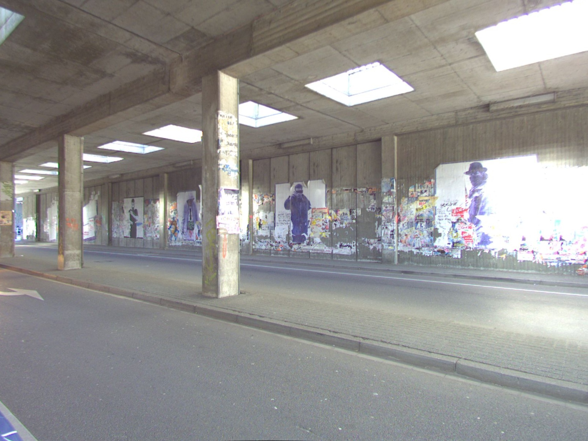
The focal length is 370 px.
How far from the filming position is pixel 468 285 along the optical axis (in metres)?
9.19

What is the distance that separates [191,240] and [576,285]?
16686mm

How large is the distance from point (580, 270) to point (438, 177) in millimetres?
4472

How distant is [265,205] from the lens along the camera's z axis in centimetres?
1701

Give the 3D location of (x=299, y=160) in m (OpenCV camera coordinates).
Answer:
(0.21, -2.52, 15.86)

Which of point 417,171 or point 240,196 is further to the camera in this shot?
point 417,171

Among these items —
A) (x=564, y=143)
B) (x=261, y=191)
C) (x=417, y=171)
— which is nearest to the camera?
(x=564, y=143)

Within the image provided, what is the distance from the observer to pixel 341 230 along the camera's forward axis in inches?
576

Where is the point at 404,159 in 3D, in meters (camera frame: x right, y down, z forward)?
(3.85, -2.08, 13.11)

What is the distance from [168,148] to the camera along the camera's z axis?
1607 centimetres

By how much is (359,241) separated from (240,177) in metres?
8.14

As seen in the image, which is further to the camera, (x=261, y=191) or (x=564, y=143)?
(x=261, y=191)

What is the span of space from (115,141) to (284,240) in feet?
26.6

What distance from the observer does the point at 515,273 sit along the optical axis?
10872 mm

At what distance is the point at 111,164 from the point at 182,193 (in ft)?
13.6

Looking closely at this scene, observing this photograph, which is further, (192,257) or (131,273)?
(192,257)

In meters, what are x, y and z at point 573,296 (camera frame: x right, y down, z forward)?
(5.64, 1.50, 7.82)

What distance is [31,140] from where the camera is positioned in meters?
12.5

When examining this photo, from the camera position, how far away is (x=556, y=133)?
1063cm

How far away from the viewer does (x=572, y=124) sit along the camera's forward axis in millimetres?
10411

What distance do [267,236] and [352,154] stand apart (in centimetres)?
536

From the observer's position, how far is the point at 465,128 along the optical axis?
39.4ft

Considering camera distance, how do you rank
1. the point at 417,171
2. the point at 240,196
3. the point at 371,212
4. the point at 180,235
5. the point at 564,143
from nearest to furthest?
the point at 240,196 → the point at 564,143 → the point at 417,171 → the point at 371,212 → the point at 180,235
